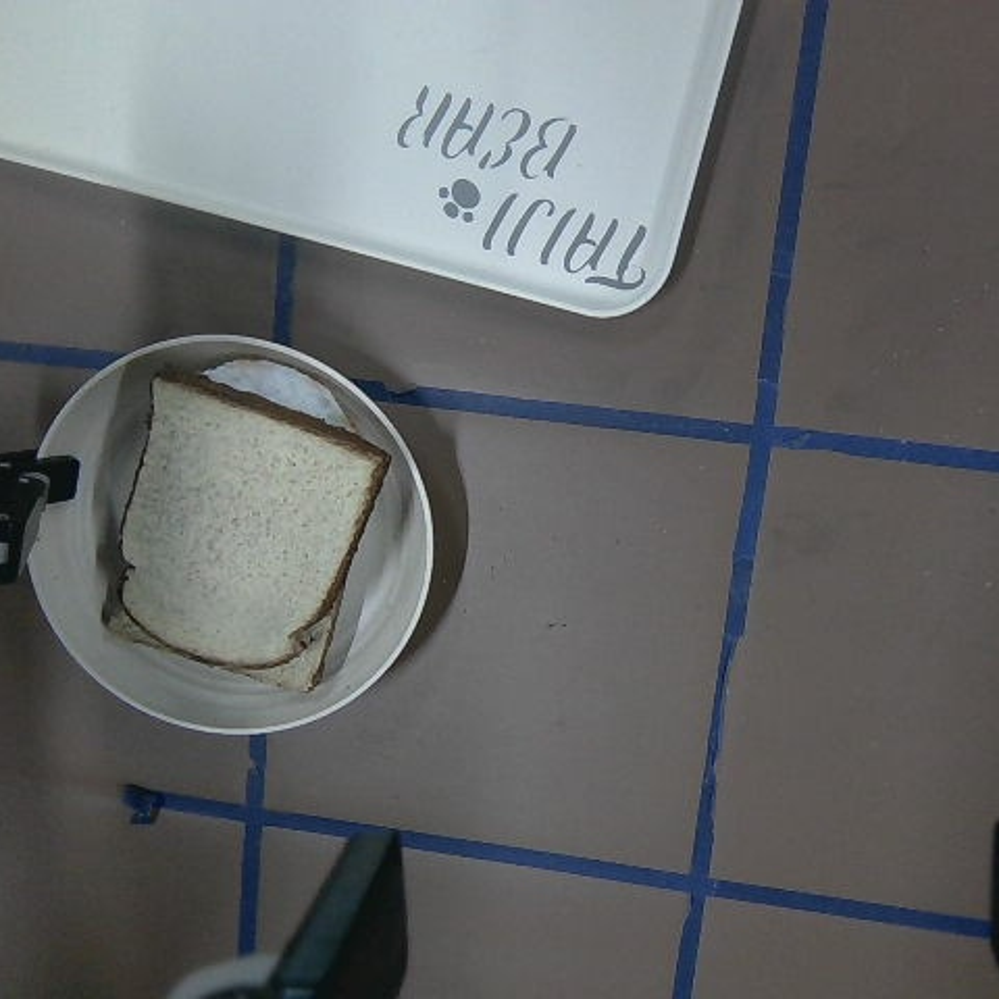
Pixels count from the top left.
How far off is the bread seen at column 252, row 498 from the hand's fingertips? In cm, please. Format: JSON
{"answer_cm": 36.1}

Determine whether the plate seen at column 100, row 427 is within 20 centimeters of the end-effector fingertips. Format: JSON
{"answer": false}

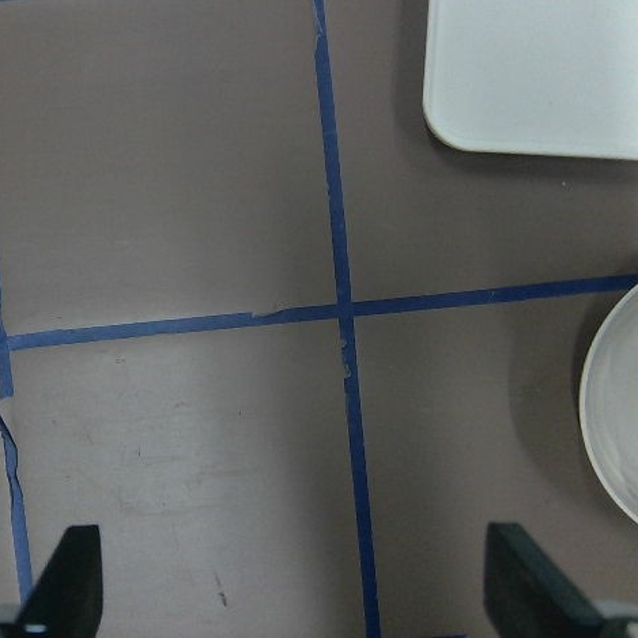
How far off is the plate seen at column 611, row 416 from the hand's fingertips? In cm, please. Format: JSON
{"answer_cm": 35.7}

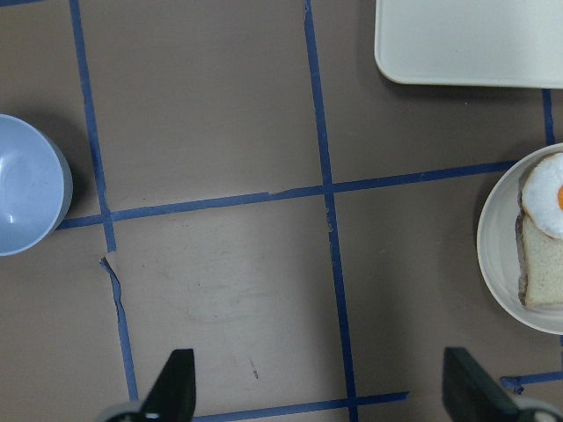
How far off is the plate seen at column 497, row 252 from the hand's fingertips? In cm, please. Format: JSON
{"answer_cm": 34.8}

